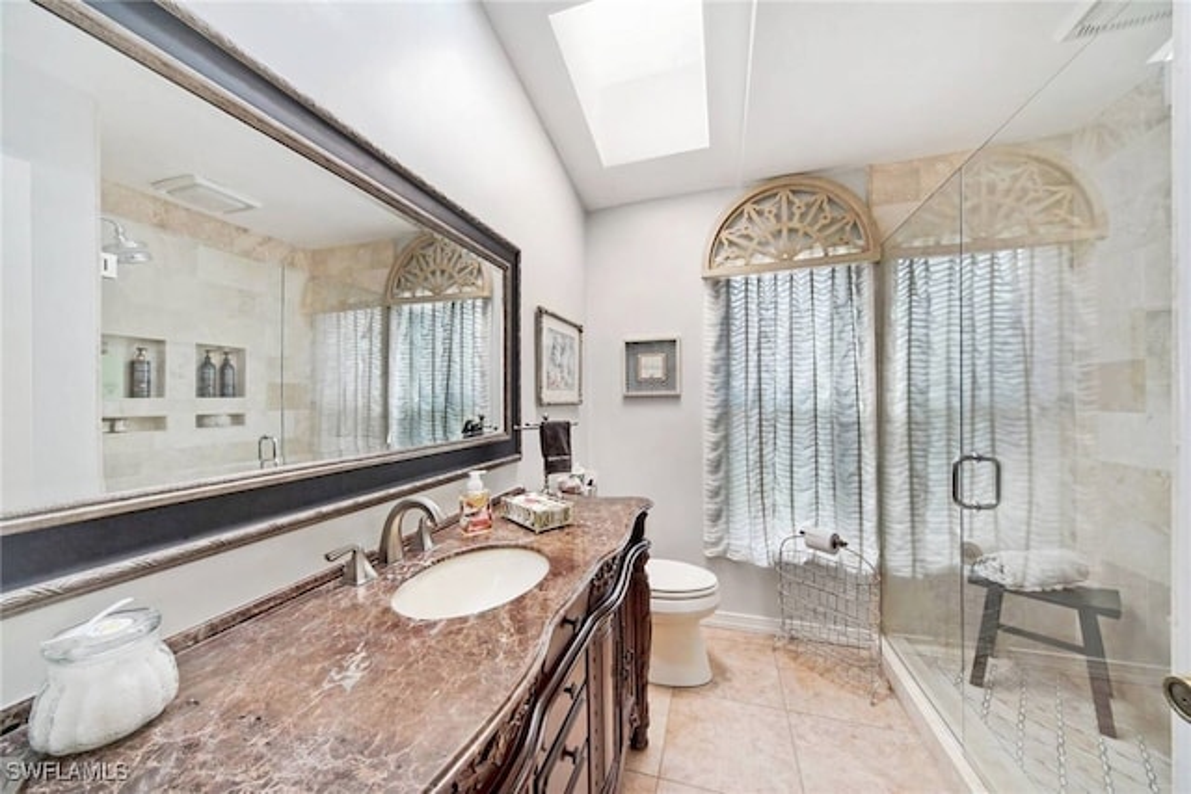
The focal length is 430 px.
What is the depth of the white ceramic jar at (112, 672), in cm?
45.1
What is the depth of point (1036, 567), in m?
1.47
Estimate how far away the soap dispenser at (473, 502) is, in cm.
121.3
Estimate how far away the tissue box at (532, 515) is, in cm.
128.1
